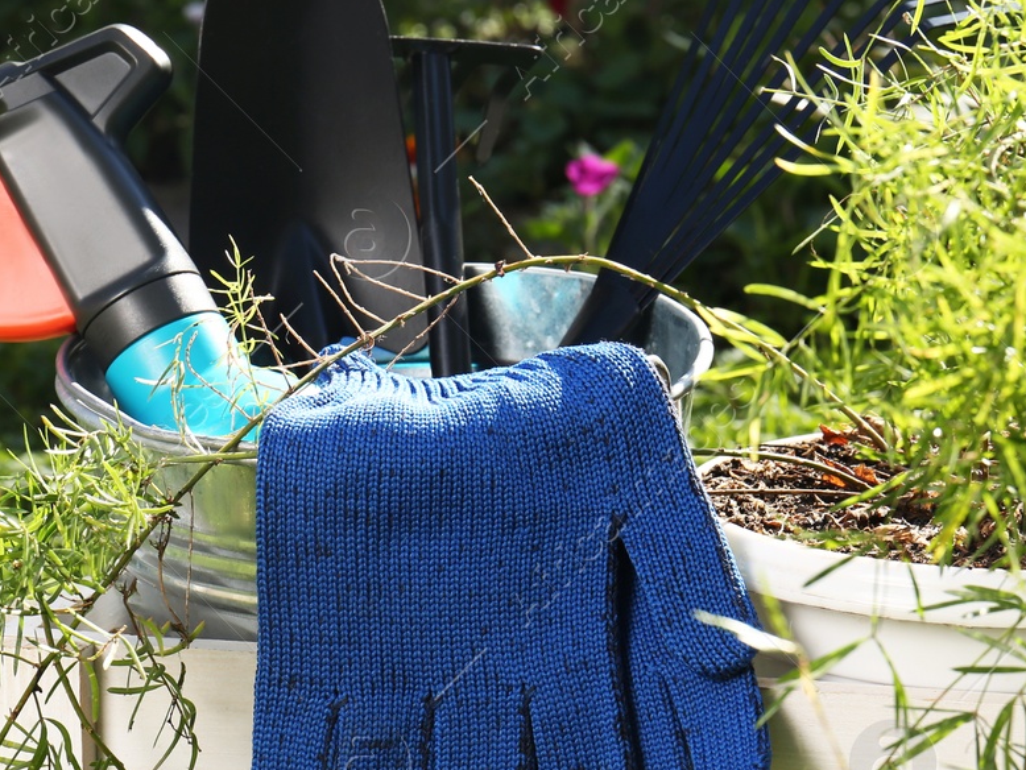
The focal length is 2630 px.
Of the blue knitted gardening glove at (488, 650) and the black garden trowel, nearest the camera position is the blue knitted gardening glove.
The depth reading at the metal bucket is 0.888 m.
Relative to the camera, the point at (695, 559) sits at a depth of 0.841 m.
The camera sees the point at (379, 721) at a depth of 0.854 m.
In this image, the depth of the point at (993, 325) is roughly 0.768 m.
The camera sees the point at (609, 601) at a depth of 0.851 m.
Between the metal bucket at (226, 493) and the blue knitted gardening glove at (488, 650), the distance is 0.110 m.
